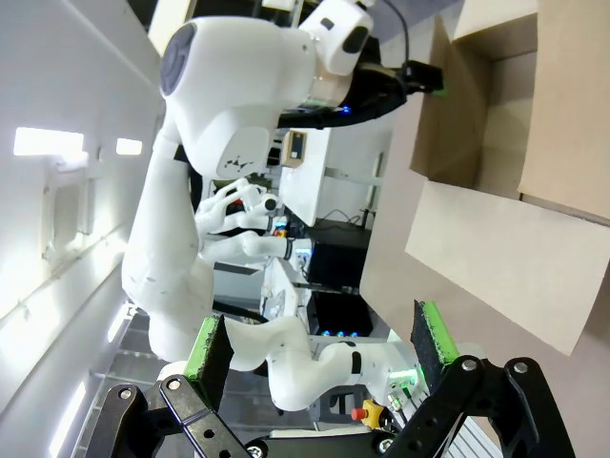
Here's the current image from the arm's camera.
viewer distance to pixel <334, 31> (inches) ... 9.8
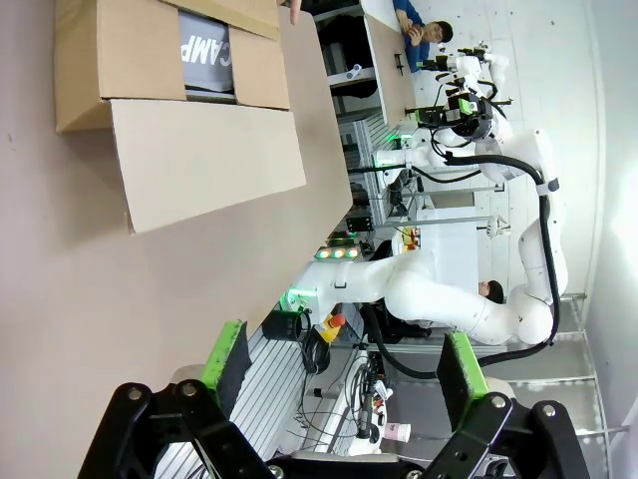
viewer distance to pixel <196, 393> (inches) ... 3.7
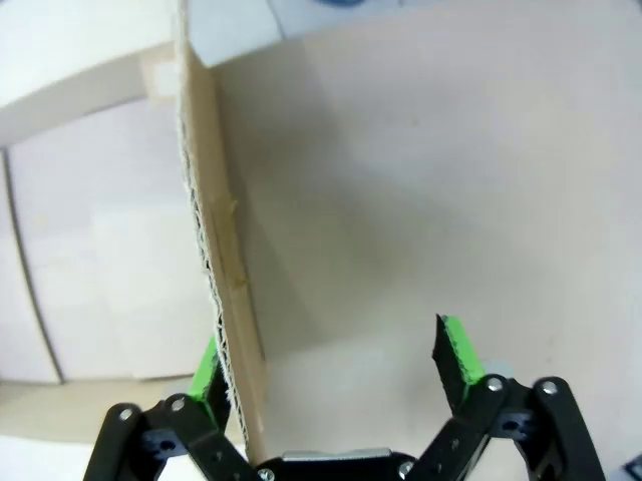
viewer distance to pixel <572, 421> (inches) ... 2.7
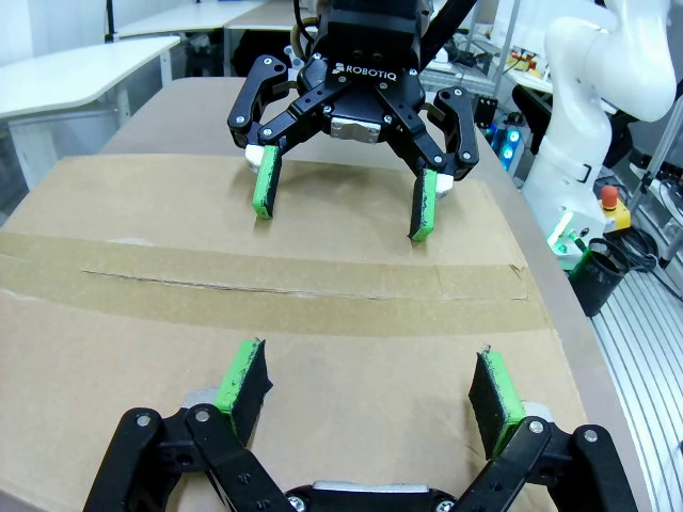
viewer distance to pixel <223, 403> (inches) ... 3.9
